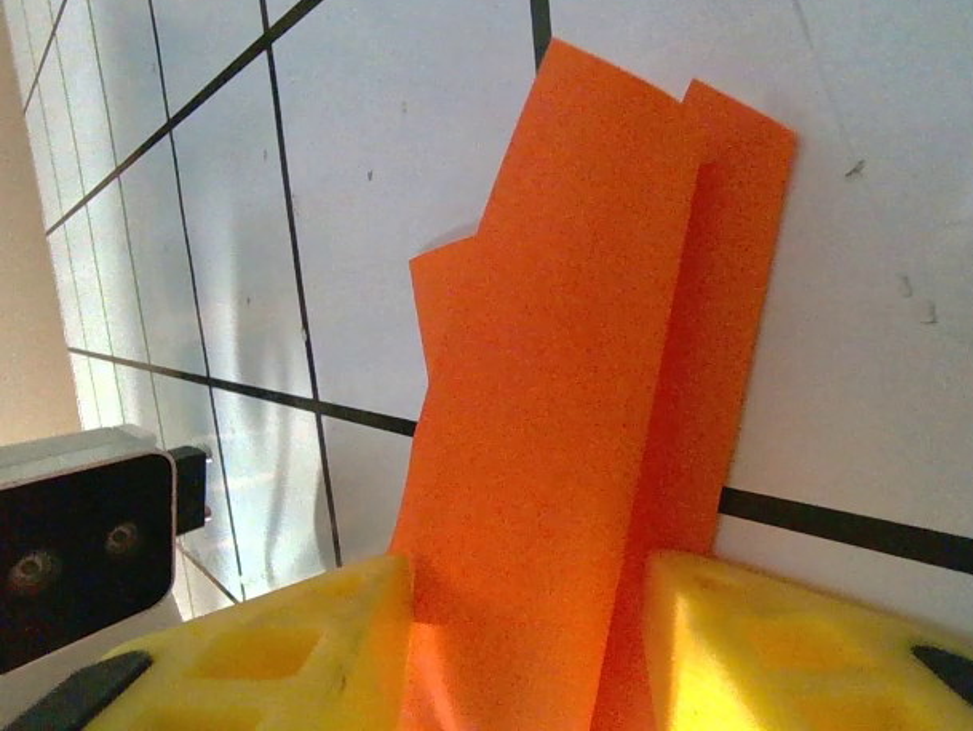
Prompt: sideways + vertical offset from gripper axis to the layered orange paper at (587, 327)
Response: 8 mm right and 39 mm up

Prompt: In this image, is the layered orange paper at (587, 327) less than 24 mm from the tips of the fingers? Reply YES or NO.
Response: NO

